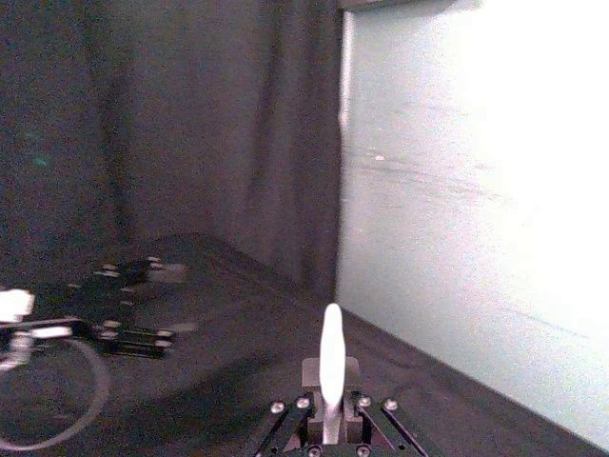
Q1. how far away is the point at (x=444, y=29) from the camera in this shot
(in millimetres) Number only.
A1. 659

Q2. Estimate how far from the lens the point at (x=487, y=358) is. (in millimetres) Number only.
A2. 724

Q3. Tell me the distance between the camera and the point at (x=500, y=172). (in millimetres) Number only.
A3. 641

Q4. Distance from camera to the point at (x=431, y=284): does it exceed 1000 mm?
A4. no

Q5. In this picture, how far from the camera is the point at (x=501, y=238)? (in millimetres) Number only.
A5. 661

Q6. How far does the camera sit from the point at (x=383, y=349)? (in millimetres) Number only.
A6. 466

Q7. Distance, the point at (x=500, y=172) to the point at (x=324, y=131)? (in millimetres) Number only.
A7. 374

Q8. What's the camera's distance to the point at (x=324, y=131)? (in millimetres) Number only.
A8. 841

